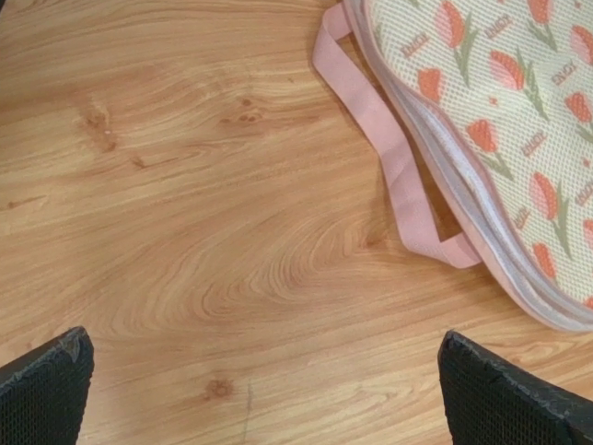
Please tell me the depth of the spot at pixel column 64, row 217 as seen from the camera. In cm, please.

roughly 33.9 centimetres

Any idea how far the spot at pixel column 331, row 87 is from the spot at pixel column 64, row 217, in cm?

roughly 18.4 centimetres

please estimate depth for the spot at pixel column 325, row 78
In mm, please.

roughly 392 millimetres

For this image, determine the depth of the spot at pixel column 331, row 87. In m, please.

roughly 0.391 metres

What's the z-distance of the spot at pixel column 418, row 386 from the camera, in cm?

roughly 35.9 centimetres

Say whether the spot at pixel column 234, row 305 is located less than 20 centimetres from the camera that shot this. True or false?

false

